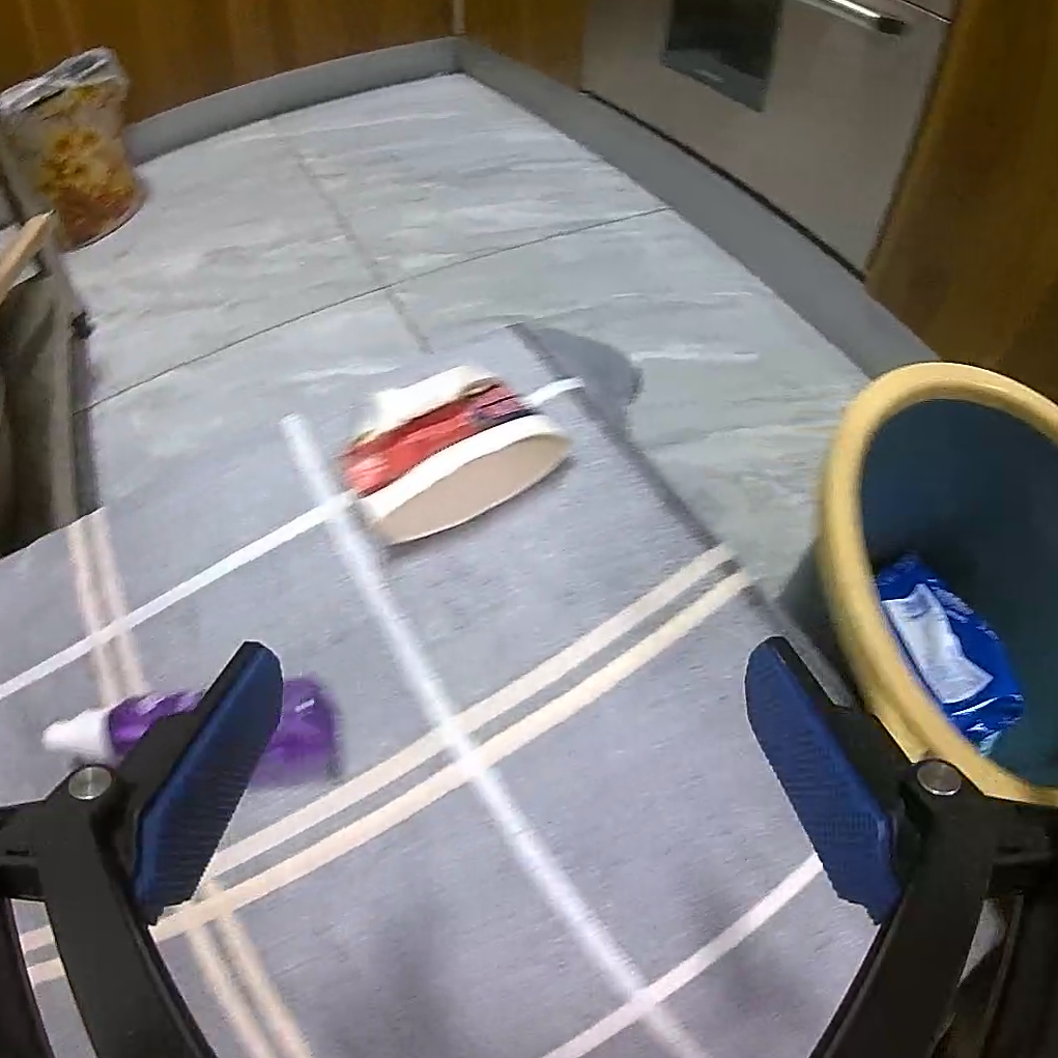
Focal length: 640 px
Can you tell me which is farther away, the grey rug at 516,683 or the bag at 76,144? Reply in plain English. The bag, I'd say.
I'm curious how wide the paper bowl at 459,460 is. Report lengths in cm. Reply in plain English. About 9.3 centimetres, judging by the image.
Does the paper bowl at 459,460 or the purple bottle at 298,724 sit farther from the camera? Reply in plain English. The paper bowl is farther.
